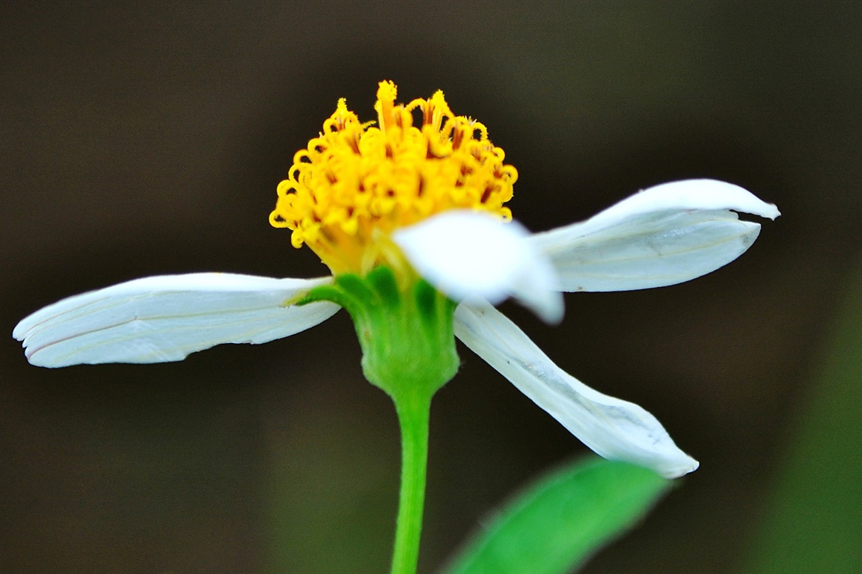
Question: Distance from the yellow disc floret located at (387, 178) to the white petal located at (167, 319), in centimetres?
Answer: 1.1 cm.

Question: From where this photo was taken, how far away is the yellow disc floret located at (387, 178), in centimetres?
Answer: 6.0 cm.

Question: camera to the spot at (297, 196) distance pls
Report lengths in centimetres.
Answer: 6.3 cm.

